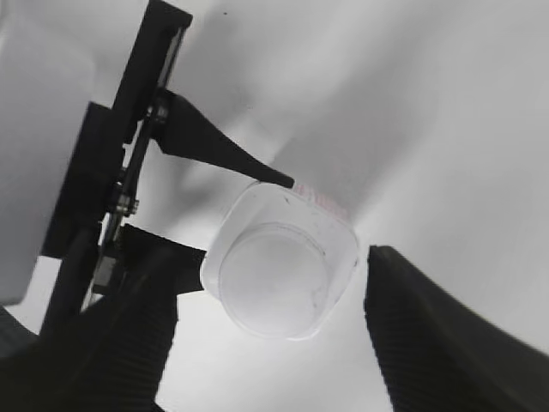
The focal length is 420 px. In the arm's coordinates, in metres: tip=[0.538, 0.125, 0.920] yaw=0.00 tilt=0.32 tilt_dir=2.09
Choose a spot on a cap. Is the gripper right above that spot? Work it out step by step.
Cap: pixel (273, 278)
Spot straight below the gripper: (283, 251)
Error right in the image ≈ -0.004 m
Error up in the image ≈ -0.009 m
Image right, in the arm's axes = (cos(yaw), sin(yaw)) = (cos(0.00), sin(0.00)) = (1.000, 0.000)
Image up, in the arm's axes = (-sin(yaw), cos(yaw)) = (0.000, 1.000)
Move = error right × image right + error up × image up = -0.004 × (1.000, 0.000) + (-0.009) × (0.000, 1.000) = (-0.004, -0.009) m
New position = tip + move = (0.538, 0.125) + (-0.004, -0.009) = (0.534, 0.116) m
Length of the move = √((-0.004)² + (-0.009)²) = 0.010 m
Lined up (within 0.02 m)? 0.010 < 0.02, so yes
